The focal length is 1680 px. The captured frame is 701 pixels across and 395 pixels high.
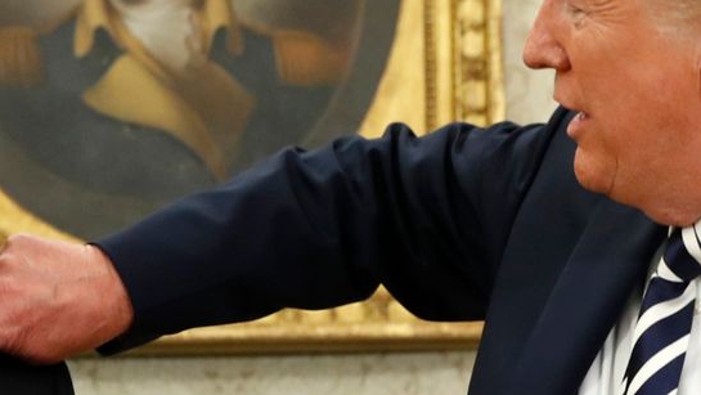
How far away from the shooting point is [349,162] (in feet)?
8.55

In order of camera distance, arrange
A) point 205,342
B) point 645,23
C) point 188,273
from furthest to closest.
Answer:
point 205,342, point 188,273, point 645,23

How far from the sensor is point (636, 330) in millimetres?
2128

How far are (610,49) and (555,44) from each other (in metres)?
0.09

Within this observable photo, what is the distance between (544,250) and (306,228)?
1.28 feet

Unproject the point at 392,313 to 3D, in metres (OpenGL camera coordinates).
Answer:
(0.10, -0.27, -3.89)

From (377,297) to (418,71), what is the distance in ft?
1.75

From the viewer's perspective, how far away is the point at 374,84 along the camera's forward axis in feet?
12.8

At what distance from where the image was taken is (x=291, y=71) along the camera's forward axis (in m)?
3.90

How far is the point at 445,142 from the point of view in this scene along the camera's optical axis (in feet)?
8.54

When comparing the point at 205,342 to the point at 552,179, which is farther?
the point at 205,342

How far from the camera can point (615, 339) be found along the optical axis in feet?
7.26

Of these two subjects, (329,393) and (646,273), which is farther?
(329,393)

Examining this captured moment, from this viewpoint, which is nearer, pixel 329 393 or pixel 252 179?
pixel 252 179

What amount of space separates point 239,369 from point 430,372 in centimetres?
45

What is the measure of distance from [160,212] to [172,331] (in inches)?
7.1

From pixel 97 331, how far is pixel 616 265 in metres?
0.75

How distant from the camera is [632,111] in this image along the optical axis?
211 centimetres

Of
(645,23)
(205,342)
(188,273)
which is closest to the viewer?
(645,23)

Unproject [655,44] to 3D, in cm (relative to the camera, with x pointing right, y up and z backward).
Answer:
(38, 19, -209)

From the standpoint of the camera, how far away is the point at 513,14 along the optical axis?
13.2ft

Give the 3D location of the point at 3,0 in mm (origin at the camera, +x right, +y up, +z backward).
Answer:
(-806, 456, -3845)

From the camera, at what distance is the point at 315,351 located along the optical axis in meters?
3.91
